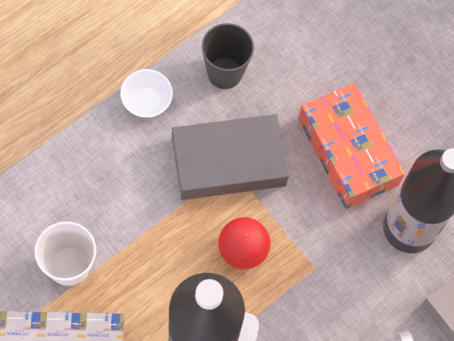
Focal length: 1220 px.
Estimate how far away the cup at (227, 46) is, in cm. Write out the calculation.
Actual span ≈ 10.7 cm
Opposite edges: (211, 82), (238, 25)
Span in pixels = √((238 - 211)² + (82 - 25)²) = 63 px
Distance = focal length × actual span / span in pixels = 1220 × 10.7 / 63 = 207.2 cm
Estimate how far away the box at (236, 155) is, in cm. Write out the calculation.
Actual span ≈ 17.3 cm
Opposite edges: (175, 164), (283, 149)
Span in pixels = √((283 - 175)² + (164 - 149)²) = 109 px
Distance = focal length × actual span / span in pixels = 1220 × 17.3 / 109 = 193.6 cm
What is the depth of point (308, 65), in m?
2.046
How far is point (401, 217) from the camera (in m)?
1.835
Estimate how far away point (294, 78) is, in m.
2.037
